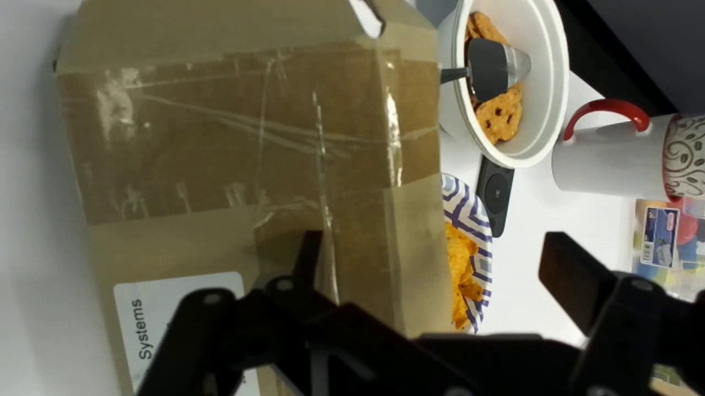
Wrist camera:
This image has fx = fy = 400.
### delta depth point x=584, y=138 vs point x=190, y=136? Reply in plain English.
It's 293 mm farther away.

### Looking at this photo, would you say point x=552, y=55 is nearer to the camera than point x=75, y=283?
no

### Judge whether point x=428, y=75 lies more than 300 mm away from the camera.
no

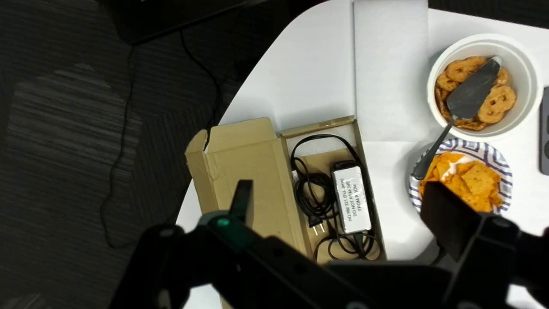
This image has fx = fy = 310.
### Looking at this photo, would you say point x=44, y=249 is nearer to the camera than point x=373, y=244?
no

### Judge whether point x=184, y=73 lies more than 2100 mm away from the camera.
no

